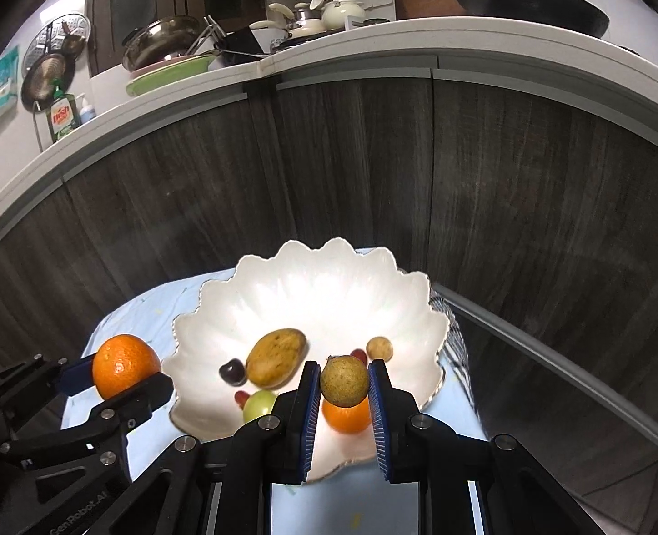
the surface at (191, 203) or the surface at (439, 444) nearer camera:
the surface at (439, 444)
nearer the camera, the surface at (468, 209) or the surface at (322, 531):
the surface at (322, 531)
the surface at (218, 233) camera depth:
58 centimetres
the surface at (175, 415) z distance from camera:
19 centimetres
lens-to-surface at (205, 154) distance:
49 centimetres
